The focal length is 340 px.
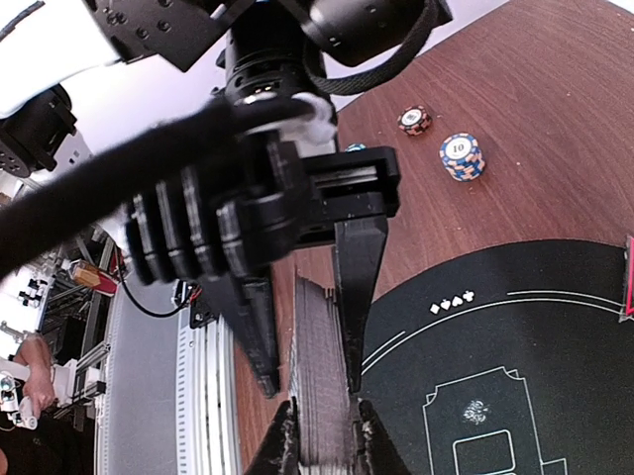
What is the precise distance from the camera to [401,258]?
0.331 m

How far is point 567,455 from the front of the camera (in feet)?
0.516

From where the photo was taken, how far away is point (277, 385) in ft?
0.460

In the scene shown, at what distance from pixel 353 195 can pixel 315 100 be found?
4.7 centimetres

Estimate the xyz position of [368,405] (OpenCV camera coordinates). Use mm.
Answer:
(12, 46, 81)

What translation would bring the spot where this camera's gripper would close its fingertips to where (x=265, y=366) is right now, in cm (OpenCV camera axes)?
(-2.6, 0.3, 4.4)

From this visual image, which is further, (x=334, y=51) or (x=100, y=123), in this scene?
(x=100, y=123)

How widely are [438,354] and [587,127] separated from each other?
0.872 feet

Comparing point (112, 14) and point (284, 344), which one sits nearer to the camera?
point (112, 14)

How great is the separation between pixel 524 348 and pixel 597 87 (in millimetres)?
285

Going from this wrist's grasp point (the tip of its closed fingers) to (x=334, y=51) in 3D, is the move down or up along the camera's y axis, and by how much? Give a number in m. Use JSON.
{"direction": "up", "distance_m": 0.135}

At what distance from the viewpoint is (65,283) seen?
2547 millimetres

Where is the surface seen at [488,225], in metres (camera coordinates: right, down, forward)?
(0.154, -0.009, 0.286)

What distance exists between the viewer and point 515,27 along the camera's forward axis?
1.180 feet

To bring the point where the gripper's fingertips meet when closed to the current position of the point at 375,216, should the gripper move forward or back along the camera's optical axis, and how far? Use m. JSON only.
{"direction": "forward", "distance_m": 0.036}

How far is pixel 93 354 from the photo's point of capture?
2.437ft

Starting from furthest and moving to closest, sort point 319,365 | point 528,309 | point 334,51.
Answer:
point 528,309 → point 334,51 → point 319,365

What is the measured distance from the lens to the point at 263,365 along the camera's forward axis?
136mm

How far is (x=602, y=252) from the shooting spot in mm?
203

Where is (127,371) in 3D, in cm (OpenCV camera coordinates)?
(-42.6, 30.0, 61.0)

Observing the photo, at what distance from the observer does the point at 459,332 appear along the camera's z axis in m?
0.258

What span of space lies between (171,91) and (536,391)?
641 millimetres

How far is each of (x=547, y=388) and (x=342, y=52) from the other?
25.7 cm

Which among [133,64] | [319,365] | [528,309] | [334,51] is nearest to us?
[319,365]

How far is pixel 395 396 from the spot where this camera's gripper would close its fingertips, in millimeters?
205

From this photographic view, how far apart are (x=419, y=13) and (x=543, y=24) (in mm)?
398

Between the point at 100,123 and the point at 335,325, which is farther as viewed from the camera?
the point at 100,123
